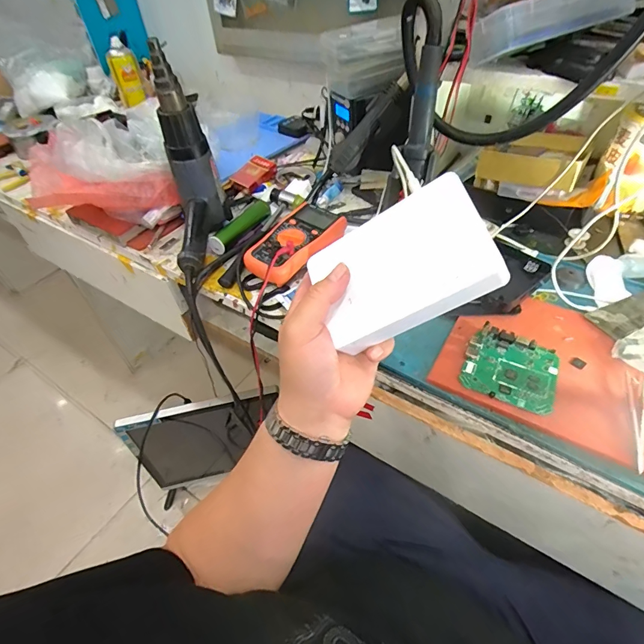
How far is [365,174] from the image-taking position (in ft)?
2.78

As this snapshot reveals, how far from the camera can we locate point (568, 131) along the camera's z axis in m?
0.74

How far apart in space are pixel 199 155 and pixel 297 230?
0.20m

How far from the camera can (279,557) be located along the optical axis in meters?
0.35

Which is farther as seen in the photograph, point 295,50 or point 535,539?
point 295,50

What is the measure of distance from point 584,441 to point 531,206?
394 millimetres

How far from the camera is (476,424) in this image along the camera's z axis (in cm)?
45.5

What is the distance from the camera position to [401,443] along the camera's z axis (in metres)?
0.56

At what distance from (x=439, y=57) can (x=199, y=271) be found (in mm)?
462

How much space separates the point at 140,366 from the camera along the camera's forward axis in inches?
64.49

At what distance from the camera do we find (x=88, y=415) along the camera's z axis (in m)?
1.48

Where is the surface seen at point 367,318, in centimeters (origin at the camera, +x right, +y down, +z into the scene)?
(3.5, -0.3, 30.3)

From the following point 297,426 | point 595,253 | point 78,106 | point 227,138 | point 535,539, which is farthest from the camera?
point 78,106

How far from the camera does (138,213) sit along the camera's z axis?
0.74 metres

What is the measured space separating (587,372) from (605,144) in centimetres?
47.5

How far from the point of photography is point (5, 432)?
1.51 m

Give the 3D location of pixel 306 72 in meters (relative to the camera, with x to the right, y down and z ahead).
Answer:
(-0.043, -0.707, 1.122)

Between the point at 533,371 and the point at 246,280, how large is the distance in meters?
0.44

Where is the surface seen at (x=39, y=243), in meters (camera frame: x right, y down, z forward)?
(-0.721, -0.202, 1.008)

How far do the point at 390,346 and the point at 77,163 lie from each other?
0.67 m

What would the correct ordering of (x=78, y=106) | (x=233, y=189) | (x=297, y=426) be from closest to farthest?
(x=297, y=426) → (x=233, y=189) → (x=78, y=106)

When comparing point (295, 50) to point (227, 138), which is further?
point (295, 50)
